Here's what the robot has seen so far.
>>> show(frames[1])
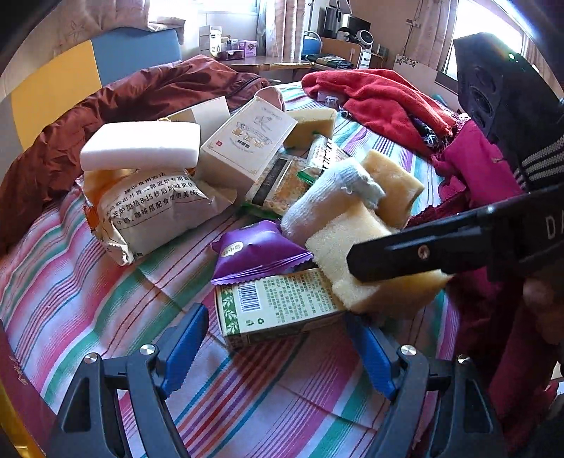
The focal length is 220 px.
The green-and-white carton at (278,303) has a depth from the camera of 0.110 m.
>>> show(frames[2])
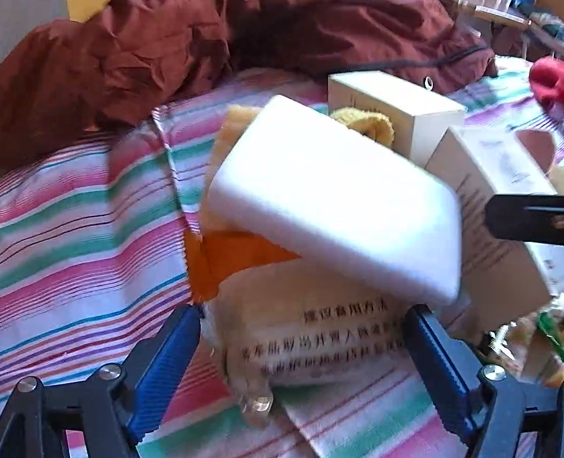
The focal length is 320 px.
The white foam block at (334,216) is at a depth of 0.100 m.
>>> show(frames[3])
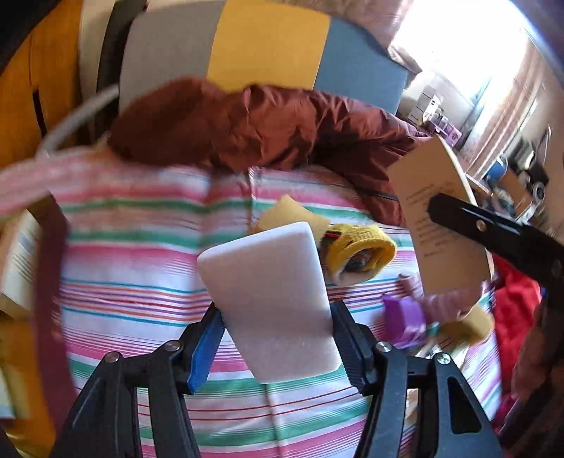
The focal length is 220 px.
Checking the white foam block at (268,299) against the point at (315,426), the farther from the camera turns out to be the point at (315,426).
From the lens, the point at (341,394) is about 0.144 m away.
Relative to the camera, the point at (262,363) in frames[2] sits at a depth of 0.100 m.
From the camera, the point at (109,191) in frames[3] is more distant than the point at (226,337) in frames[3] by 0.048 m.
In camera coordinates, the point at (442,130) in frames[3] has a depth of 0.791 m.
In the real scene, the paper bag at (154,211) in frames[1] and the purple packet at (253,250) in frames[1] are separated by 0.073 m, point to point.
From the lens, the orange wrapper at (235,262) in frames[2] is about 0.125 m away.
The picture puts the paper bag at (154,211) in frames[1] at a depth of 0.127 m.
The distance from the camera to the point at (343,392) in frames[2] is 0.140 m.
